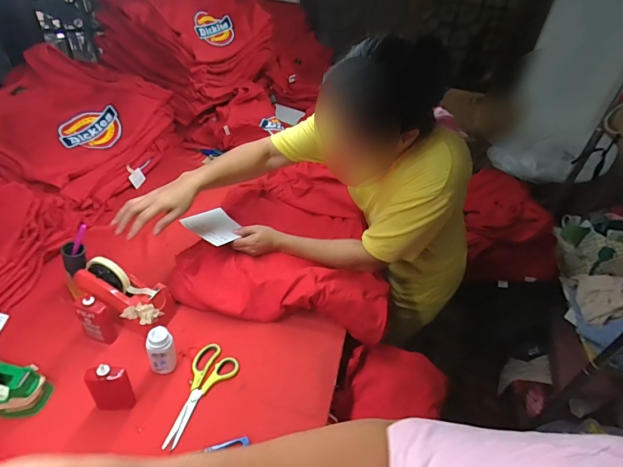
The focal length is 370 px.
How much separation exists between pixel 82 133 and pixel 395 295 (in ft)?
3.25

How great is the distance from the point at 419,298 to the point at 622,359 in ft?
2.18

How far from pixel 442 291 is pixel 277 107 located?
1.03 meters

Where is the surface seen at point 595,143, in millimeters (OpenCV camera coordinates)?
(996, -315, 1307)

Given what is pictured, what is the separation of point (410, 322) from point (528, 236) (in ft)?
1.89

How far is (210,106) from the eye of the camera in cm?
125.3

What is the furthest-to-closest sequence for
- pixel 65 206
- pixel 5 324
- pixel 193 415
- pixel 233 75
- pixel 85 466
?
1. pixel 233 75
2. pixel 65 206
3. pixel 5 324
4. pixel 193 415
5. pixel 85 466

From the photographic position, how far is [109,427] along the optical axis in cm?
60.7

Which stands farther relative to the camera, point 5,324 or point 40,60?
point 40,60

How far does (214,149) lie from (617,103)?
1.40m

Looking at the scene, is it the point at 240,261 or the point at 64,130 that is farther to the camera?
the point at 64,130

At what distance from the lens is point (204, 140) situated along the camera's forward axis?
1.32m

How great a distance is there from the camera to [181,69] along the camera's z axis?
45.53 inches

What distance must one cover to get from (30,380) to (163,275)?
1.031 ft

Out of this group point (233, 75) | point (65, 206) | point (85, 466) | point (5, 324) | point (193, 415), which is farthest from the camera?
point (233, 75)

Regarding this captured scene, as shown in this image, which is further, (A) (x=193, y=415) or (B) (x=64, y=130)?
(B) (x=64, y=130)

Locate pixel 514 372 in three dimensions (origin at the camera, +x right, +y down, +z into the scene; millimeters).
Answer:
(905, 618, 1660)

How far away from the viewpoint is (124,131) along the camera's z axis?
1.10 metres

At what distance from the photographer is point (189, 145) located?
4.294ft

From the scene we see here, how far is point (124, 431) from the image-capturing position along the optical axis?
1.991ft

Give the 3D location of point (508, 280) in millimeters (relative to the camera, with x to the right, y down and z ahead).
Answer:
(762, 183, 1441)

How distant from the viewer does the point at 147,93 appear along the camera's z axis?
117.2 cm

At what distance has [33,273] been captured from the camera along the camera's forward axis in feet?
2.58
